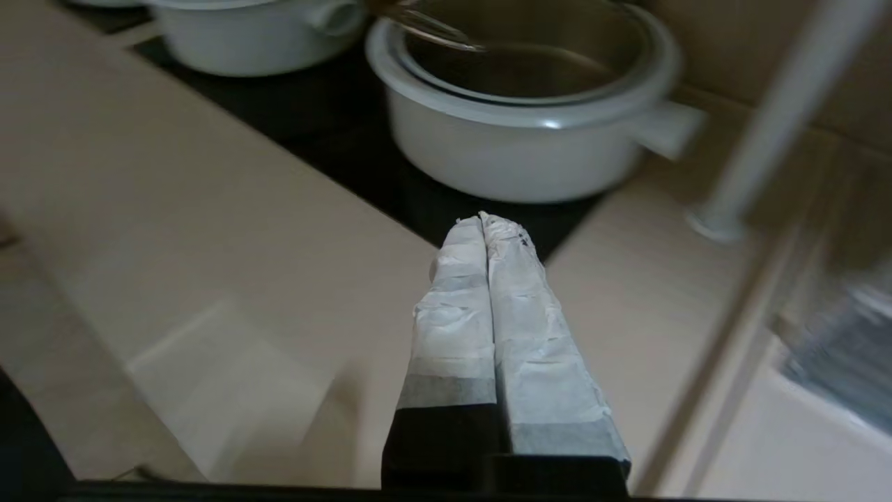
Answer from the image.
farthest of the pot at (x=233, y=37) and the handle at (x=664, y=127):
pot
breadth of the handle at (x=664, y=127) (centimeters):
5.3
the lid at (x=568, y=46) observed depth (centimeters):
61.6
